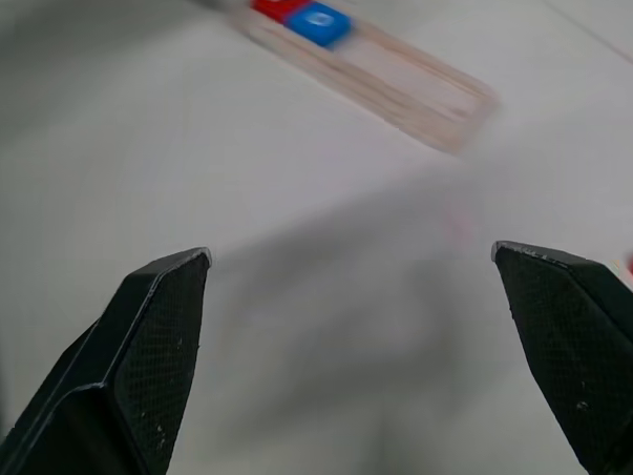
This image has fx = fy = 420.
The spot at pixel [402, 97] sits 23.4 cm from the camera.
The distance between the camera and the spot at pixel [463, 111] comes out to 23.0 cm.
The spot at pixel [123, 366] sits 5.9 cm from the camera.
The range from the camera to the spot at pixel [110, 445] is 6.0 cm.
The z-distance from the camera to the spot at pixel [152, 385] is 6.7 cm.
